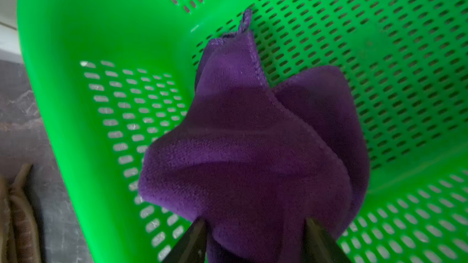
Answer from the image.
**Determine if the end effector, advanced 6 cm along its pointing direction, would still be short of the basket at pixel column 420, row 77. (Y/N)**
Y.

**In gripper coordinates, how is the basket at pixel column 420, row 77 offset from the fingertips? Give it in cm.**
Right 13.2 cm, up 5.4 cm and forward 8.6 cm.

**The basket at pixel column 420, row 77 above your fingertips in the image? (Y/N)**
Y.

